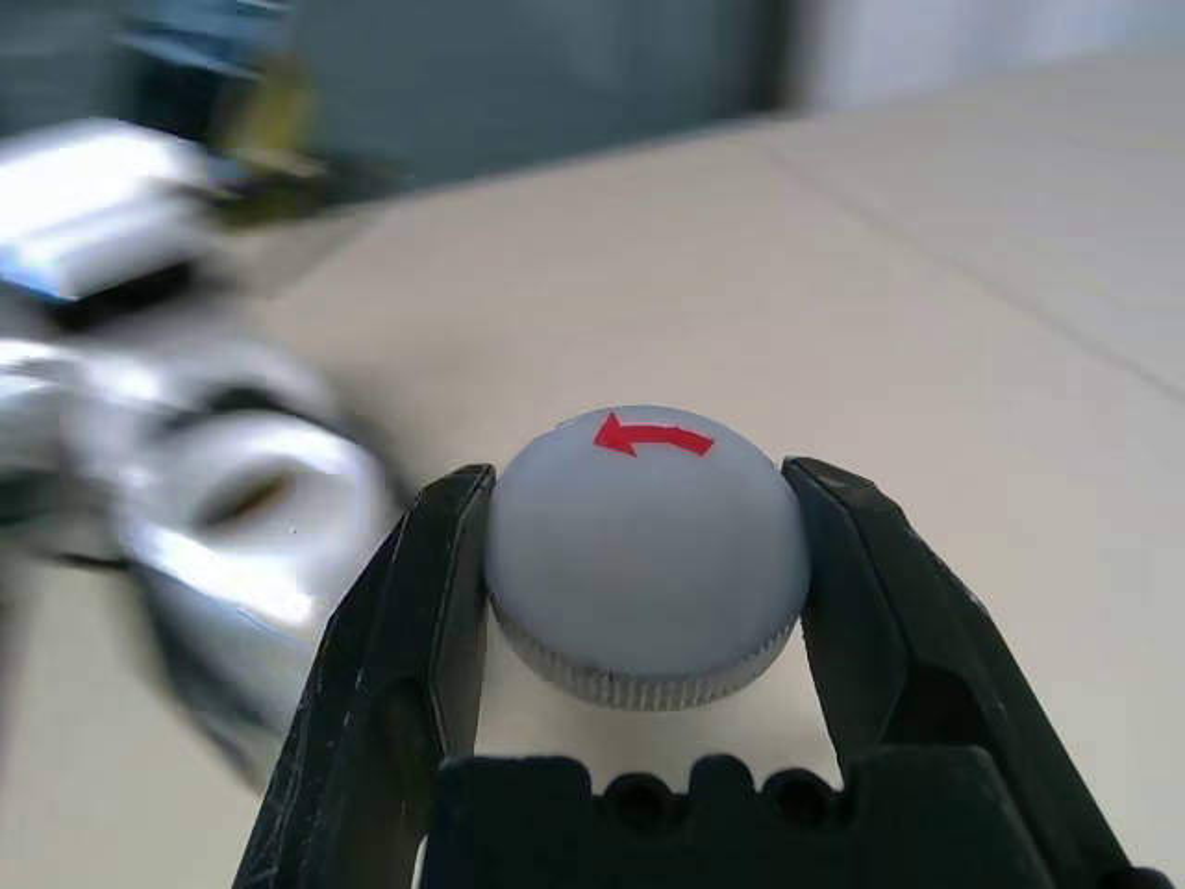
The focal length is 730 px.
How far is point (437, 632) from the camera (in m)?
0.082
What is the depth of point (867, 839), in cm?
5.6
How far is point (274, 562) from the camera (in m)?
0.179
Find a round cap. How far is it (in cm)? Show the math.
Position in the image: (648, 560)
Edges: (486, 557), (808, 557)
Size in the image = 808 - 486 = 322 px
Physical size ≈ 4.8 cm
Depth = focal length · physical size / size in the image = 730 · 4.8 / 322 = 10.9 cm
